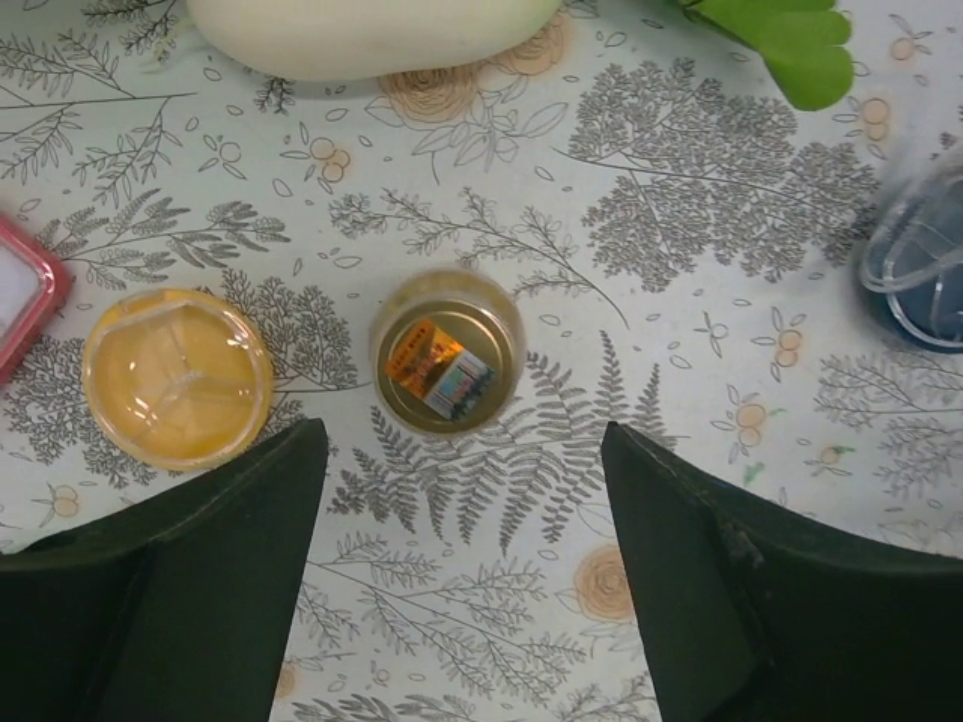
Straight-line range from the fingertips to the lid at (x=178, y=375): 15.1 centimetres.
